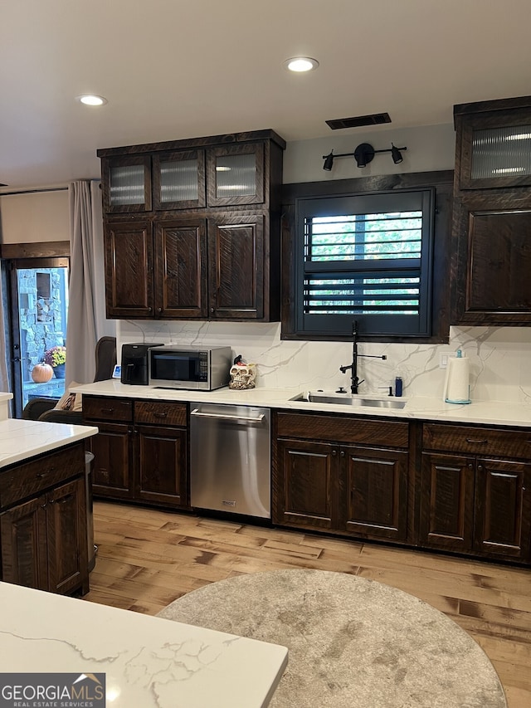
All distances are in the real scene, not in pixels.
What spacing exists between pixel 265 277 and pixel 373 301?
792 millimetres

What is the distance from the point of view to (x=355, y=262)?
391 centimetres

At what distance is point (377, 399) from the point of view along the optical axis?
386 cm

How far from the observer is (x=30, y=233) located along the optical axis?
5.78 meters

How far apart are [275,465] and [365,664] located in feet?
6.43

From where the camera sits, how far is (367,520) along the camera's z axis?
139 inches

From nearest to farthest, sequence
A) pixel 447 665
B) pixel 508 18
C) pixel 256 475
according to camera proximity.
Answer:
pixel 447 665 < pixel 508 18 < pixel 256 475

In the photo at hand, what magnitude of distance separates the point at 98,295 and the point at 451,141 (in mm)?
3474

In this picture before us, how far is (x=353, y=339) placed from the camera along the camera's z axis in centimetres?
395

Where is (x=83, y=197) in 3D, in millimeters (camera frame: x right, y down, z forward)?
(-1779, -1532, 5336)

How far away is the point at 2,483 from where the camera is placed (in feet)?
7.47

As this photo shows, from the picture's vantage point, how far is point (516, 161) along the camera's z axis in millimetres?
3215

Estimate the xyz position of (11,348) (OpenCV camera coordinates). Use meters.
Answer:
(-2.82, -0.06, 6.07)

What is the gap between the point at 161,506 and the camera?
4102mm

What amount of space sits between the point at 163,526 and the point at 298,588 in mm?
1783

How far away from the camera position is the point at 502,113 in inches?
126

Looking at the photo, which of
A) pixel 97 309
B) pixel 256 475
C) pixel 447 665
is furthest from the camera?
pixel 97 309

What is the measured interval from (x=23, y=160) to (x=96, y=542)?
3198 mm

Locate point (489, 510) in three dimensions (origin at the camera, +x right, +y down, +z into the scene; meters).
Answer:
(1.33, 0.92, 3.23)

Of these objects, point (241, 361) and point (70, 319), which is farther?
point (70, 319)

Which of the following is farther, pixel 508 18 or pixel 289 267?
pixel 289 267

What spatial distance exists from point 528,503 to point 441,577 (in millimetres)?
658

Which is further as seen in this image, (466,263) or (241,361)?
(241,361)
